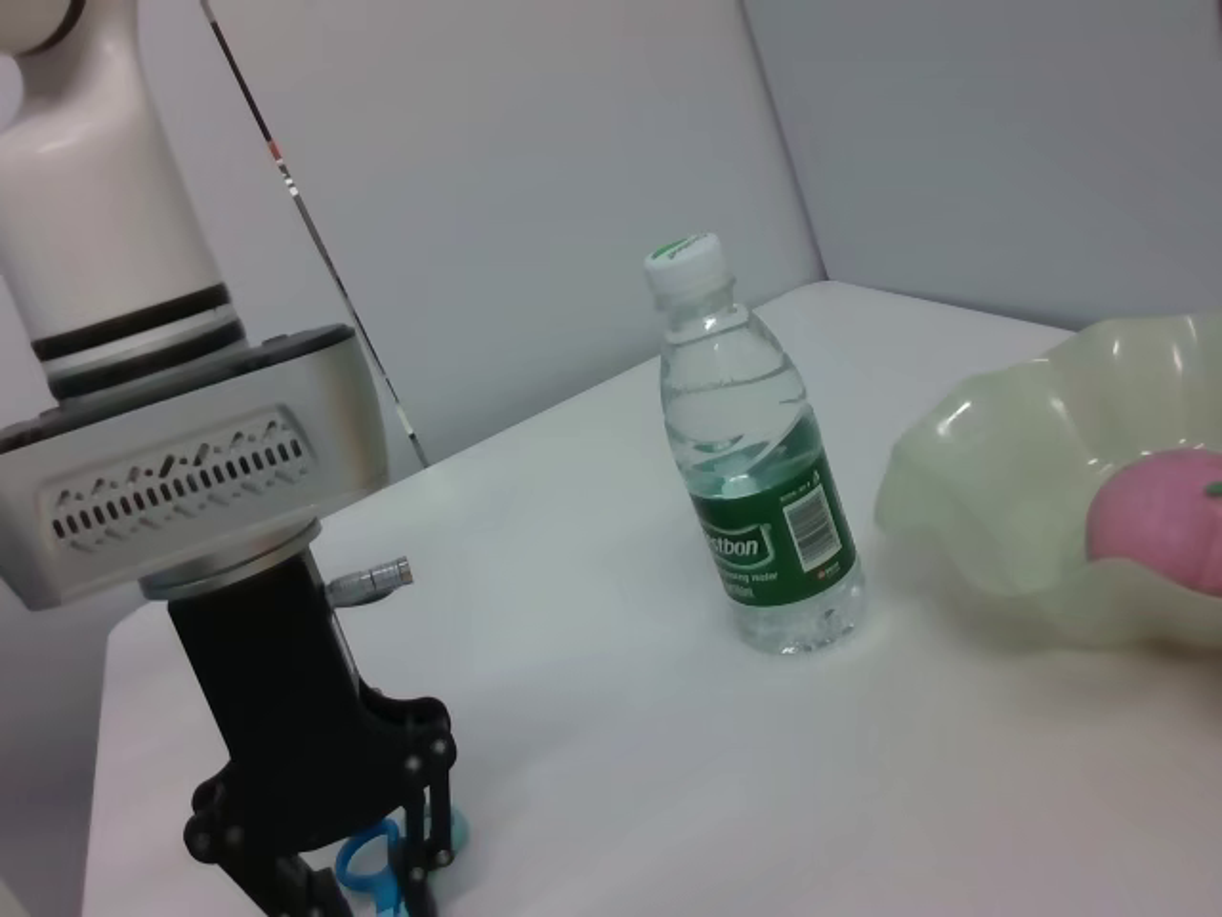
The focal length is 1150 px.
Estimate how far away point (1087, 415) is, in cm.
52.6
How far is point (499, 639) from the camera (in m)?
0.598
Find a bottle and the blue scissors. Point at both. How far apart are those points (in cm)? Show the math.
Bottle: at (755, 461), depth ≈ 45.5 cm
Blue scissors: at (384, 877), depth ≈ 45.1 cm
Difference across the image ≈ 21.6 cm
Depth difference = 45.5 - 45.1 = 0.4 cm
Straight-line distance = √(difference across the image² + depth difference²) = √(21.6² + 0.4²) = 21.6 cm
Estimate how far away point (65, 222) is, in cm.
31.7
